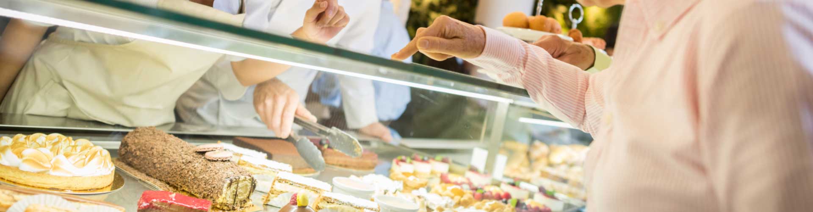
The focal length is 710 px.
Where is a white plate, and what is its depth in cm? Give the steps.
Pixel: (528, 33)
Edges: (497, 29), (572, 38)
Apparent span = sqrt((572 - 497)^2 + (38 - 29)^2) = 76 px
Real span: about 17.1 cm
Depth = focal length * real span / apparent span = 710 * 17.1 / 76 = 159.8 cm
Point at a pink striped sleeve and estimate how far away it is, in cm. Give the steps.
Pixel: (543, 79)
Edges: (486, 43), (600, 113)
Apparent span = sqrt((600 - 486)^2 + (113 - 43)^2) = 134 px
Real span: about 22.7 cm
Depth = focal length * real span / apparent span = 710 * 22.7 / 134 = 120.3 cm
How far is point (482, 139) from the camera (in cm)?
188.0
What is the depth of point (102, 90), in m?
1.57
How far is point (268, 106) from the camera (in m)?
1.71
